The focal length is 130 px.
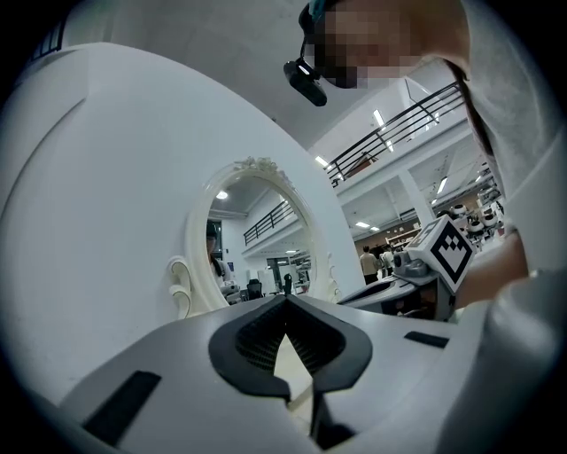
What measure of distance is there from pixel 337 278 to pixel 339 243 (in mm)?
257

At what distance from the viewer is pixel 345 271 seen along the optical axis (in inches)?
28.90

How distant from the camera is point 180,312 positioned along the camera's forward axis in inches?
8.38

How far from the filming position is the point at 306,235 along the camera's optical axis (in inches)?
24.89

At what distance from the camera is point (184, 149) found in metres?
0.36

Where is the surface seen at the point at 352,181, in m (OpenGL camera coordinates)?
(1.546, 1.067, -2.725)

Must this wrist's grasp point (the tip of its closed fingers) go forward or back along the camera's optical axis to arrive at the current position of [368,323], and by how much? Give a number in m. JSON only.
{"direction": "back", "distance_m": 0.056}

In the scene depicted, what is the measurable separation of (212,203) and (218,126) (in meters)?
0.43

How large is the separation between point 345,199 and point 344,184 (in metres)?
0.36

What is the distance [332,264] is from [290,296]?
0.59m

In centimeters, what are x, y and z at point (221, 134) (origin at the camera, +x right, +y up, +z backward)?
(-27.2, 41.3, -48.3)

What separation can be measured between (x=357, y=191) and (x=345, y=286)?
2.67 m

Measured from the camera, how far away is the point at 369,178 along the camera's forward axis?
2.46m

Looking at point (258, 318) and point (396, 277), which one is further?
point (396, 277)

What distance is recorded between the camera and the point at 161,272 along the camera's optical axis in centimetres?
23.0

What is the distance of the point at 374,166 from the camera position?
7.628 ft

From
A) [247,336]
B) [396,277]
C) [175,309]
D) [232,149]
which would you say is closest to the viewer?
[247,336]

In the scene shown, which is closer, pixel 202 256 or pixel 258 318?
pixel 258 318

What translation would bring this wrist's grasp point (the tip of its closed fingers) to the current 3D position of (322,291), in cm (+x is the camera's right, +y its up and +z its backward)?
(15.1, -19.9, -38.8)

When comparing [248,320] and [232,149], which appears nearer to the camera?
[248,320]

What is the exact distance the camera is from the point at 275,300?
0.10 metres

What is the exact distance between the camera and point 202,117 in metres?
0.45

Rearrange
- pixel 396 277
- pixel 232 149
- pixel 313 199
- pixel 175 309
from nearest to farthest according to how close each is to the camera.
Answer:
1. pixel 396 277
2. pixel 175 309
3. pixel 232 149
4. pixel 313 199

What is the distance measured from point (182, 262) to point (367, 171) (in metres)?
3.25

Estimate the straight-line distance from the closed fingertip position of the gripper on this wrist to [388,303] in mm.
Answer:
117

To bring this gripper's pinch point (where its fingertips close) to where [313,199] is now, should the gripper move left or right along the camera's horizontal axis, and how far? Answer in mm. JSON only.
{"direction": "right", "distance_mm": 169}

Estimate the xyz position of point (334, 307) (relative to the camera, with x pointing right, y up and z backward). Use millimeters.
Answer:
(33, -52, -77)
